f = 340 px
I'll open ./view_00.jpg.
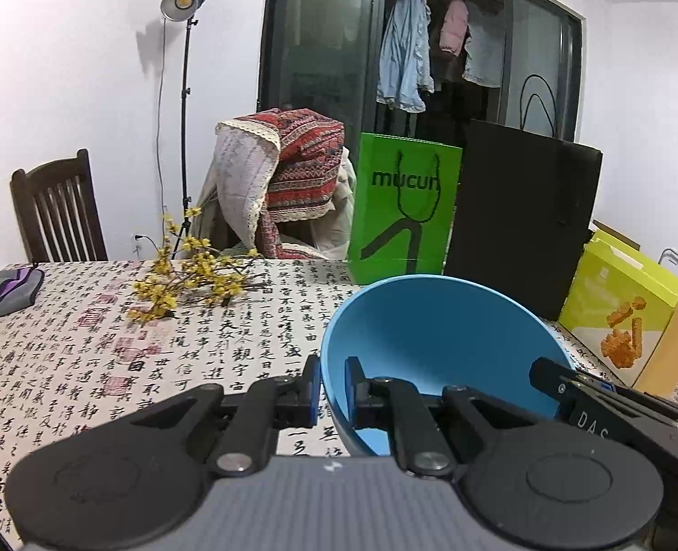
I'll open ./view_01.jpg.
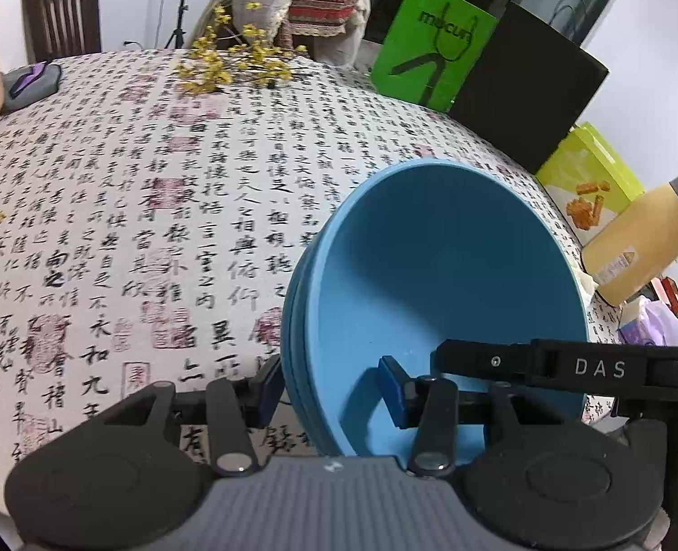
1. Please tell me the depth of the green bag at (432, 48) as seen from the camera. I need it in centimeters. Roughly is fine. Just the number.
56
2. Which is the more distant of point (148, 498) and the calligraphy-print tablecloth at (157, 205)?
calligraphy-print tablecloth at (157, 205)
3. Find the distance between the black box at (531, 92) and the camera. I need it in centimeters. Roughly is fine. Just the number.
57
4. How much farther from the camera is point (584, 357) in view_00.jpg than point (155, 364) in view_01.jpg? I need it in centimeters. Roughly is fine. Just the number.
23
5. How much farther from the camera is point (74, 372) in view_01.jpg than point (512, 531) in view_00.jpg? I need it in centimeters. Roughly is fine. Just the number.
17
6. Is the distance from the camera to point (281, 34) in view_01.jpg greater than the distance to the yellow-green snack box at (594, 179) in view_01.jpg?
Yes.
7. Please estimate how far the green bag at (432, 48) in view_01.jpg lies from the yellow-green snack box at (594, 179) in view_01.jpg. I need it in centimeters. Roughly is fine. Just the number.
44
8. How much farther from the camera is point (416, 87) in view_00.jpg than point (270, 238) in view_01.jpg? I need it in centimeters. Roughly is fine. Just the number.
199
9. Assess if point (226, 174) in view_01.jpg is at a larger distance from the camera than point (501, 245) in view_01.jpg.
Yes.
